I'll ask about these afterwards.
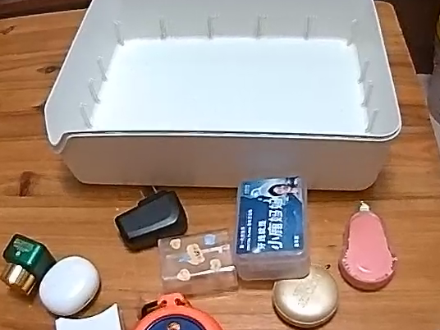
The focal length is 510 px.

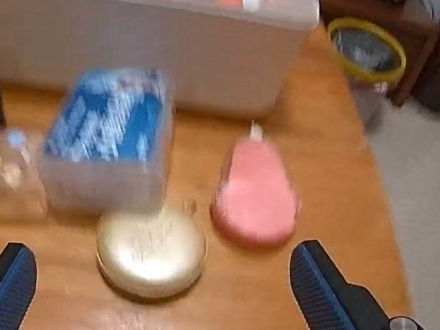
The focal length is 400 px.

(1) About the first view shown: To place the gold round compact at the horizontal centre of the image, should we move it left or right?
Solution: Left
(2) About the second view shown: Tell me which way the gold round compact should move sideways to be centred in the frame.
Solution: Right
